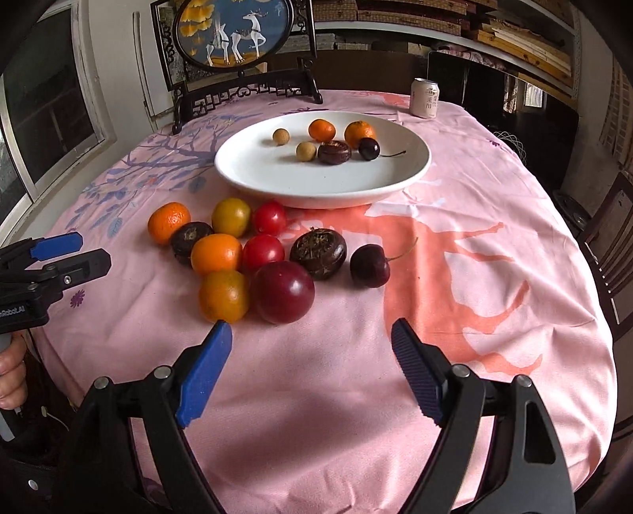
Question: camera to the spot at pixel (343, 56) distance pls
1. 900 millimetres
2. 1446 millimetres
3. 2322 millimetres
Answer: 1

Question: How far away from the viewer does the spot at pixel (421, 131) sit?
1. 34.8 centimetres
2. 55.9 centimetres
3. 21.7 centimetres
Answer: 1

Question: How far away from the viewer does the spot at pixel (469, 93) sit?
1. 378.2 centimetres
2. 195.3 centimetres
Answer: 2

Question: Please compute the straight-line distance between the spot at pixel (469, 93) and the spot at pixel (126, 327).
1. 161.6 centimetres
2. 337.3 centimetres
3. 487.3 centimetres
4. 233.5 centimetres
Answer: 2

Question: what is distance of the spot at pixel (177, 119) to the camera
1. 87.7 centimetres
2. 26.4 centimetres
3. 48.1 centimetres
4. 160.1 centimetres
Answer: 3

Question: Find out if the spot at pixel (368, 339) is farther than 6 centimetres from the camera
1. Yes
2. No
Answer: 1

